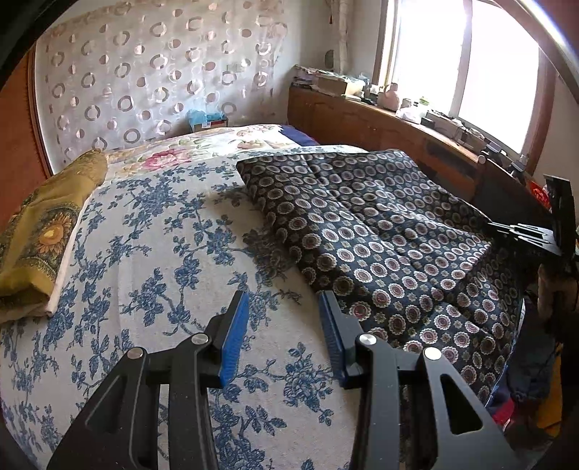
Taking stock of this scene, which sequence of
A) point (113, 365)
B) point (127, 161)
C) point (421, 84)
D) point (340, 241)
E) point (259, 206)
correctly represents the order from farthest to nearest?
point (421, 84) > point (127, 161) > point (259, 206) > point (340, 241) > point (113, 365)

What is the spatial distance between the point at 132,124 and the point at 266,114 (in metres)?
1.237

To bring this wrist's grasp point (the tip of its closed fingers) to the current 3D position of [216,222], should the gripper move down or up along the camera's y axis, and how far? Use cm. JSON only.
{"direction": "up", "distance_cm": 5.6}

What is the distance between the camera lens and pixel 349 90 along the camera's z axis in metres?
1.362

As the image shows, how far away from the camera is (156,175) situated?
0.932ft

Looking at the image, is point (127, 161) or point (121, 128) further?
point (121, 128)

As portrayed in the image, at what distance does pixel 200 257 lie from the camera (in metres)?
0.185

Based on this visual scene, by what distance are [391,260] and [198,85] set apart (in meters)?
1.991

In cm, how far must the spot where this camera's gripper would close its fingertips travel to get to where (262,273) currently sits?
5.3

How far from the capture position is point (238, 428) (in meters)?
0.094

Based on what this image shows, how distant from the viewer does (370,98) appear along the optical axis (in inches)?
55.73

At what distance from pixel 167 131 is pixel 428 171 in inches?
77.43

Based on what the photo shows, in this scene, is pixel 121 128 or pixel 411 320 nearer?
pixel 411 320

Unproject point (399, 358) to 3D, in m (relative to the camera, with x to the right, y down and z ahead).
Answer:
(0.043, 0.043, 0.068)

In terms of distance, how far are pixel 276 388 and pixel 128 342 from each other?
0.353ft

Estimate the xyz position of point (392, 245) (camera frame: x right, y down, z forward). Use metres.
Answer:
(0.106, 0.002, 0.202)

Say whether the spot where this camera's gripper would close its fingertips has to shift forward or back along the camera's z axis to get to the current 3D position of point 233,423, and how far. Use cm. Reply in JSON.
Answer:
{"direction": "back", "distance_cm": 3.5}

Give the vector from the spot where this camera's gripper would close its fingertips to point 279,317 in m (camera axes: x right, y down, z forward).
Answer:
(-0.002, 0.018, 0.022)

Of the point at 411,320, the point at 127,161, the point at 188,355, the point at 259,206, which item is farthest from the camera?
the point at 127,161

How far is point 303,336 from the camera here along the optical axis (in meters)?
0.144

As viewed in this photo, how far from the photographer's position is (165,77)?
122.4 centimetres

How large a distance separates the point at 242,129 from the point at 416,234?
1.315 meters

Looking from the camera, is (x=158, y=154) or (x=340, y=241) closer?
(x=340, y=241)

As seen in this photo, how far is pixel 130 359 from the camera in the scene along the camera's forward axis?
0.060 meters

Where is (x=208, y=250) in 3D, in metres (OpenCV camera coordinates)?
(-0.067, 0.006, 0.192)

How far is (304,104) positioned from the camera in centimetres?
173.3

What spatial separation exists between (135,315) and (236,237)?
115 millimetres
